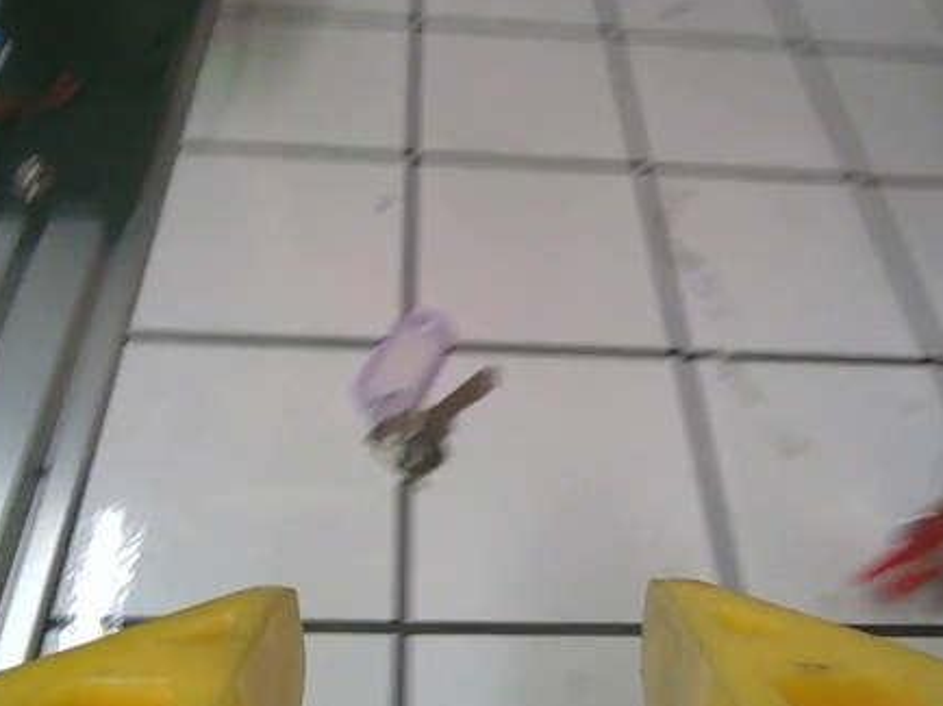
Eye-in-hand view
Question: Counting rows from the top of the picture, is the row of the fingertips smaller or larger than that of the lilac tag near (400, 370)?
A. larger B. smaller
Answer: A.

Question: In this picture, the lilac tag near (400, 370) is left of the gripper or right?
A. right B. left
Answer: B.

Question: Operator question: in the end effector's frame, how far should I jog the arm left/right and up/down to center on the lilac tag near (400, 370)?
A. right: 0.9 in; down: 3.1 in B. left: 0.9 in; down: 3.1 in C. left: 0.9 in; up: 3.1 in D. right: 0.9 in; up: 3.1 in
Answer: B.

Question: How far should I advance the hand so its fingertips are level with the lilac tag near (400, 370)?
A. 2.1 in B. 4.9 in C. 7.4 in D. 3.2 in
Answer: C.

